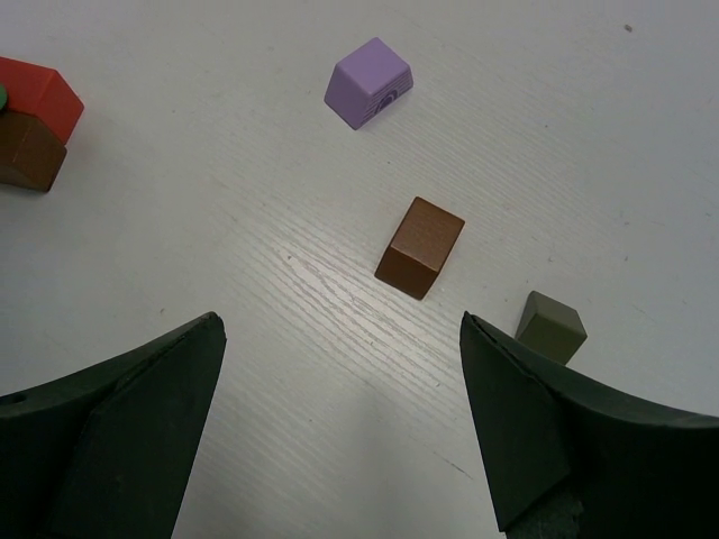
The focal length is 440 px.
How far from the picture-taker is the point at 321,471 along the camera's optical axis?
21.3 centimetres

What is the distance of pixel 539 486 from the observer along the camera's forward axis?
0.086m

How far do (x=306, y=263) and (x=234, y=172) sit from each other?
70 millimetres

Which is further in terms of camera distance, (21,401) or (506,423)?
(506,423)

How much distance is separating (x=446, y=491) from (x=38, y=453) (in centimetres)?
19.3

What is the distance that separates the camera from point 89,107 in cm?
26.0

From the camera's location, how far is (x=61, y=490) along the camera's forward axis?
0.070 metres

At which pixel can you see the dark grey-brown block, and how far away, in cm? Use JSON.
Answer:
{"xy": [552, 325], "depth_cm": 22.4}

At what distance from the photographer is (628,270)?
25.9 centimetres

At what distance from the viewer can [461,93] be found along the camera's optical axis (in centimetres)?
28.6

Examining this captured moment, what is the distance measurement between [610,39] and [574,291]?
7.66 inches

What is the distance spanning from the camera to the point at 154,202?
9.69 inches

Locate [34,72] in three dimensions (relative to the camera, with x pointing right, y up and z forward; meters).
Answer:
(-0.173, 0.108, 0.231)

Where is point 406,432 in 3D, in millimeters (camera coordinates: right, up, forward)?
(23, -79, 222)

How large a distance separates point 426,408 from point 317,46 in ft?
0.773

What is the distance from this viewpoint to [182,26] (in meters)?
0.283

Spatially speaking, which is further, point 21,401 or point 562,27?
point 562,27

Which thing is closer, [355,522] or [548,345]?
[355,522]
